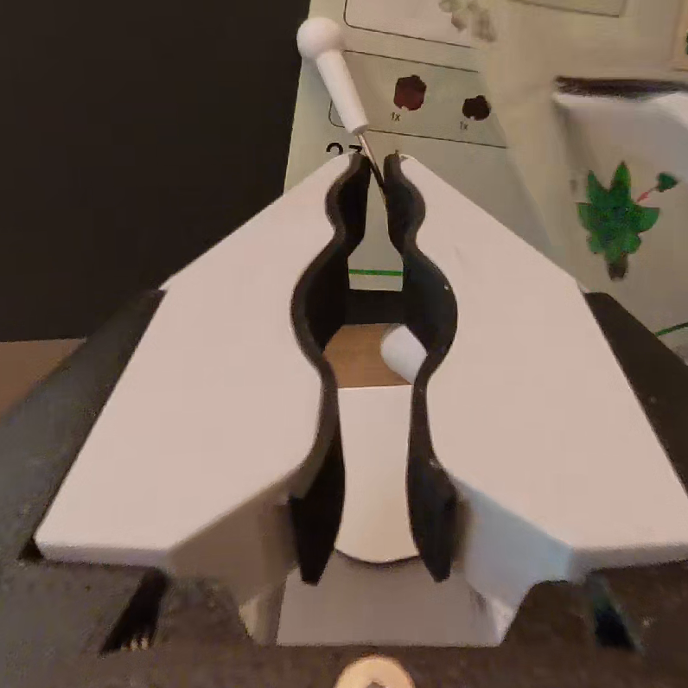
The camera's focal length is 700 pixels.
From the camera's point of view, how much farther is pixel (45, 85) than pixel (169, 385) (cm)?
That's about 4.8 centimeters.
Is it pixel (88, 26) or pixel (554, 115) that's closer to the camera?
Pixel (88, 26) is nearer the lens.
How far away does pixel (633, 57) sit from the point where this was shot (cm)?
Its depth is about 15.4 centimeters.
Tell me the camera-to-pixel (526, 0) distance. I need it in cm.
I'd say 14.2 centimeters.
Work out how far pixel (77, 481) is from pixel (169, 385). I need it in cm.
About 1.4 centimeters.
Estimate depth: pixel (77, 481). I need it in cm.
7.5 centimeters from the camera.
